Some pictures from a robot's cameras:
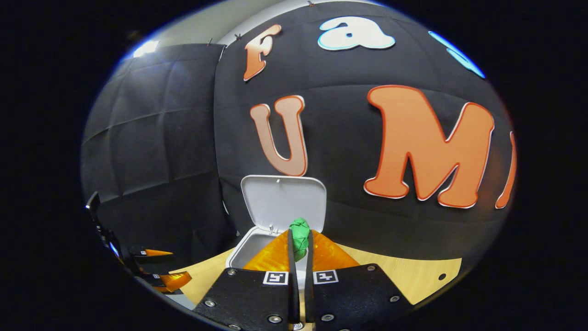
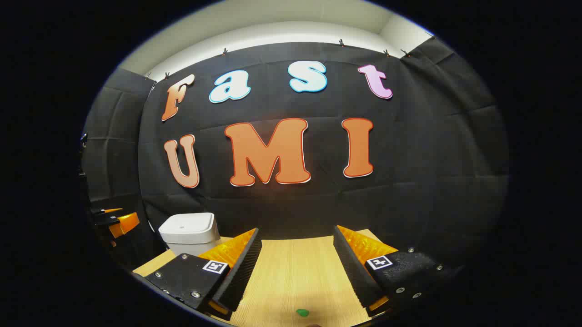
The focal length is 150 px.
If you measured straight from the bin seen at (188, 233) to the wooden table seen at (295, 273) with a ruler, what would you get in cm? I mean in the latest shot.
43
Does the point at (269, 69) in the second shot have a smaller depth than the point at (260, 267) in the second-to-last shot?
No.
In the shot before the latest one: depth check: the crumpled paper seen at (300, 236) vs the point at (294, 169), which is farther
point at (294, 169)
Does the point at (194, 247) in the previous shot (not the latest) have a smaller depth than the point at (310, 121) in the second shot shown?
No.
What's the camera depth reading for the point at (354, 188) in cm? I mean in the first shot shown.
40
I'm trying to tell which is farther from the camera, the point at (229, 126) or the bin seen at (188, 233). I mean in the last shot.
point at (229, 126)
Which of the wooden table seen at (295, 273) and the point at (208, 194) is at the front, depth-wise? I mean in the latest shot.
wooden table seen at (295, 273)
